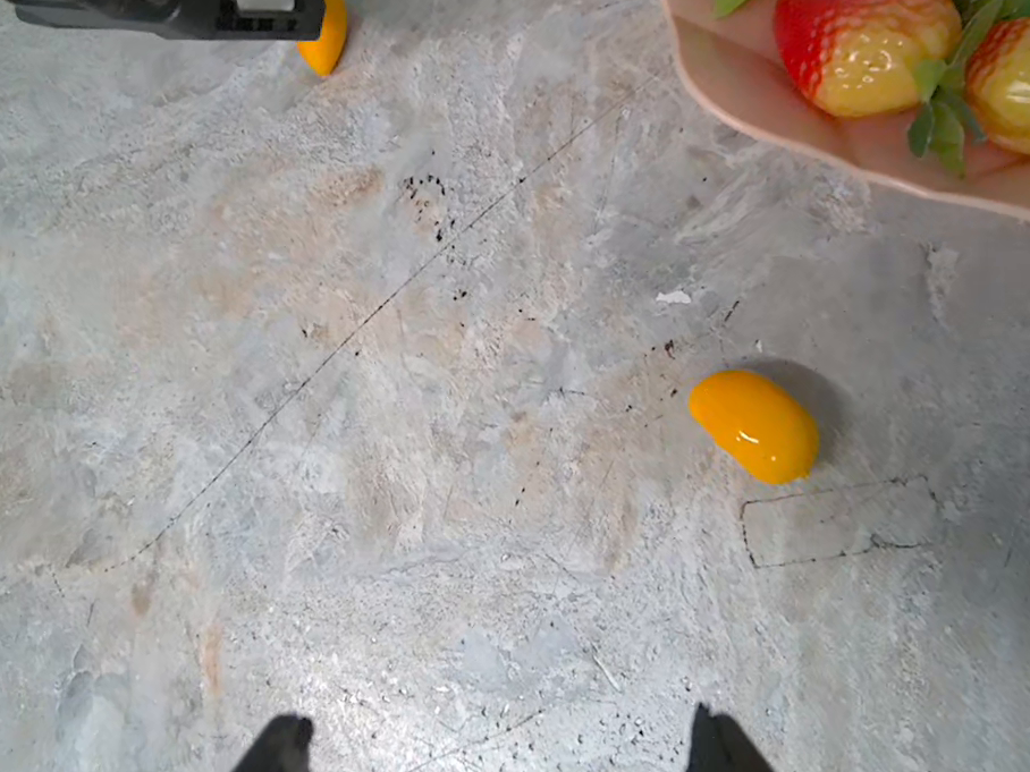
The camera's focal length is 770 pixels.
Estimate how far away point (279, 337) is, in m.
0.32
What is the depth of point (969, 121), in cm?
19.0
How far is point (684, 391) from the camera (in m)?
0.26
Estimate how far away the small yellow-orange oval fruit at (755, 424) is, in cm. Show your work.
Real size ≈ 2.3 cm
Opposite edges: (729, 453), (785, 393)
Size in pixels = √((785 − 729)² + (453 − 393)²) = 82 px
Distance from the camera = focal length × real size / size in pixels = 770 × 2.3 / 82 = 21.6 cm
